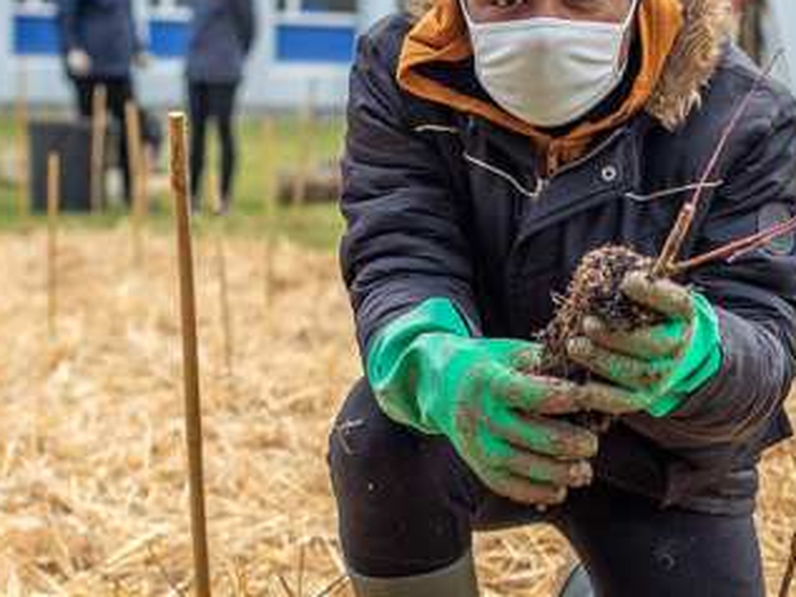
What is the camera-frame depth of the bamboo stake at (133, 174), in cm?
436.3
